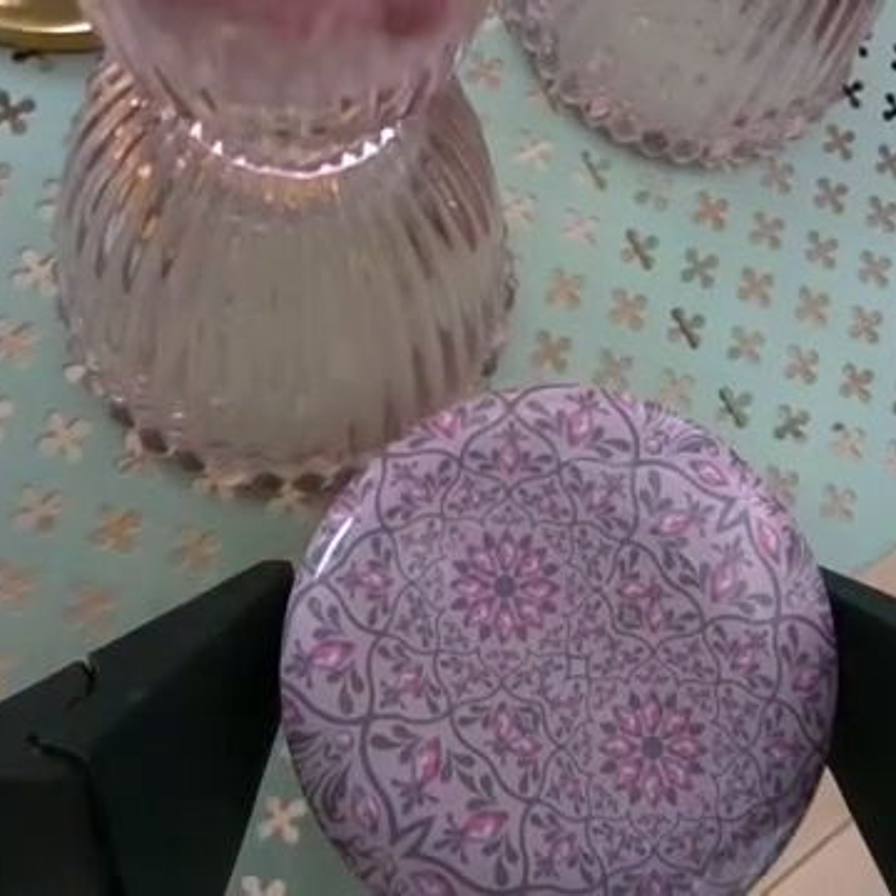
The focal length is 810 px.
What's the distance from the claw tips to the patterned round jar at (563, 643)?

28 mm away.

